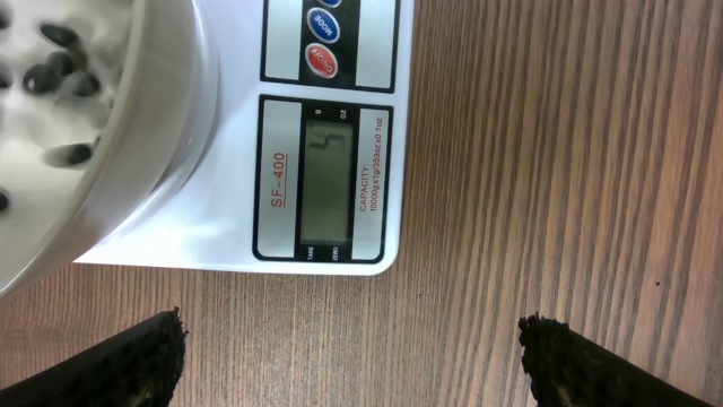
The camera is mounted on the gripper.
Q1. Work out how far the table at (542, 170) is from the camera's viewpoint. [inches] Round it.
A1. I'd estimate 7 inches.

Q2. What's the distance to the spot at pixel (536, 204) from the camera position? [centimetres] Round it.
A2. Roughly 18 centimetres.

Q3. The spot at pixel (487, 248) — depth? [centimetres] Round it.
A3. That's 18 centimetres.

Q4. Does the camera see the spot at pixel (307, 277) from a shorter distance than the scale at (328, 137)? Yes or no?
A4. No

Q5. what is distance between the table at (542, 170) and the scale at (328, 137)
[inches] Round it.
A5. About 4 inches apart.

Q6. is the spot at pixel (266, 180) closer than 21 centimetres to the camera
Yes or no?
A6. Yes

